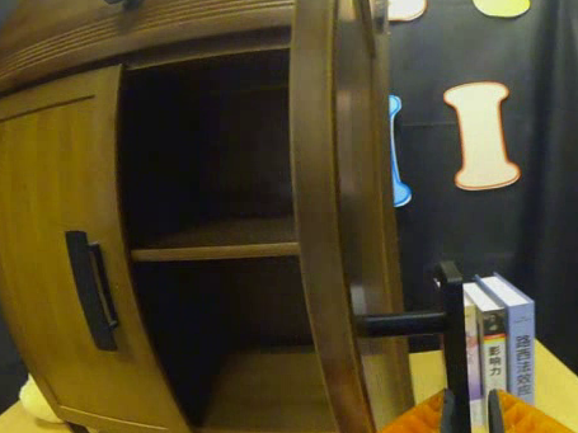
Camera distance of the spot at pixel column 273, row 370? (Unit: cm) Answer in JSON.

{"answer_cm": 72.1}

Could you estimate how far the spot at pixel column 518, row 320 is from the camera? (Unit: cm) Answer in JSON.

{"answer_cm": 44.4}

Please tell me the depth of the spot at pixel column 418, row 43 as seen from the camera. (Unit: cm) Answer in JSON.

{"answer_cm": 108.4}

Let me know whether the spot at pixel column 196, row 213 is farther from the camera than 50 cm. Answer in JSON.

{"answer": true}

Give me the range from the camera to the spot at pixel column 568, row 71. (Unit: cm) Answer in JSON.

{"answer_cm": 86.4}

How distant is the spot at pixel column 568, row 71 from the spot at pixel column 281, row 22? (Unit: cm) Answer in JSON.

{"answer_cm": 94.4}

